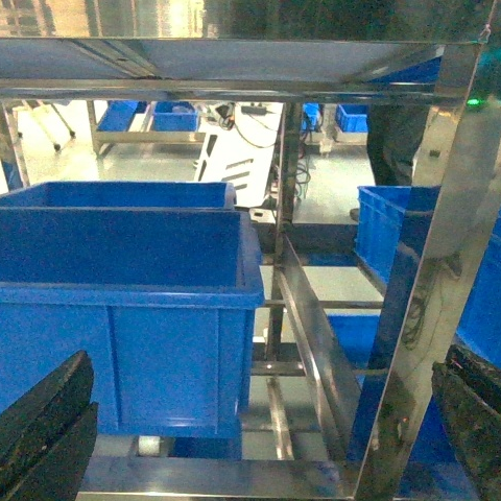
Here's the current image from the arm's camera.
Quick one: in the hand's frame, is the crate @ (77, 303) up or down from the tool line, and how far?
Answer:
148 millimeters down
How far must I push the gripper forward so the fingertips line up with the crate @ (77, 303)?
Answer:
Around 223 millimeters
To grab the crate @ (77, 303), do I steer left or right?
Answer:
Left
